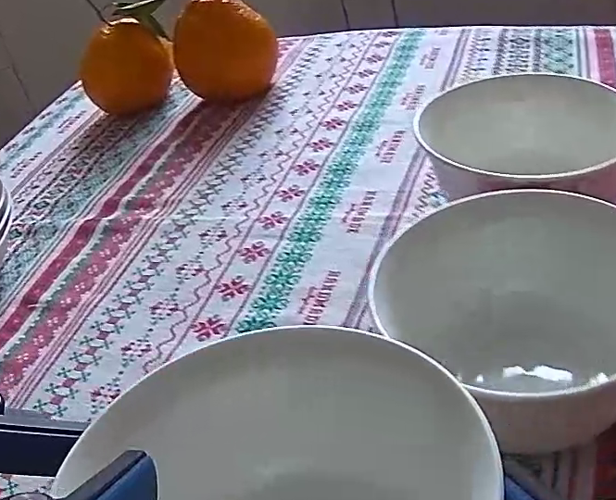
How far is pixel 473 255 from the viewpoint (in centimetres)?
26.8

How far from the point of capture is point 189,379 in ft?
0.56

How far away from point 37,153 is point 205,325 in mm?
319

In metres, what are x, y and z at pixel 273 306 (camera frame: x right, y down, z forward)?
(-0.016, 0.026, 0.327)

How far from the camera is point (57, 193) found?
0.48 metres

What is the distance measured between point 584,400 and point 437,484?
0.07 meters

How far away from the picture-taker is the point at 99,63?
1.768 ft

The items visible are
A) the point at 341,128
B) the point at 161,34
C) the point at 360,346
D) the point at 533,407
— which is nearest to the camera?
the point at 360,346

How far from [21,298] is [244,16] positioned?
263 millimetres

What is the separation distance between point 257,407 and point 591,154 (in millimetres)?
237

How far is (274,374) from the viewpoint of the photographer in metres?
0.17

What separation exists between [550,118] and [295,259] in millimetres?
154

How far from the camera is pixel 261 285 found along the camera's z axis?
0.34 m

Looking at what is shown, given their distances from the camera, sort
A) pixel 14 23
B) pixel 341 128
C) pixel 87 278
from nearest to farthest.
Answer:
pixel 87 278 < pixel 341 128 < pixel 14 23

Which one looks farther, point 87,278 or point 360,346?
point 87,278

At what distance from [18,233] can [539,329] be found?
1.153 ft

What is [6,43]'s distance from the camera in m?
1.35

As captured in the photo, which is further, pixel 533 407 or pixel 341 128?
pixel 341 128

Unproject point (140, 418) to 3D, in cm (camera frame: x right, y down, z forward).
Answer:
(-4.2, 4.2, 16.6)

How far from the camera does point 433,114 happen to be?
341mm

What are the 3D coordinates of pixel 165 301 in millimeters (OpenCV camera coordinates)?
(-73, 26, 350)

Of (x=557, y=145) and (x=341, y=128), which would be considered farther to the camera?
(x=341, y=128)

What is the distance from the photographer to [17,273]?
40.8 cm
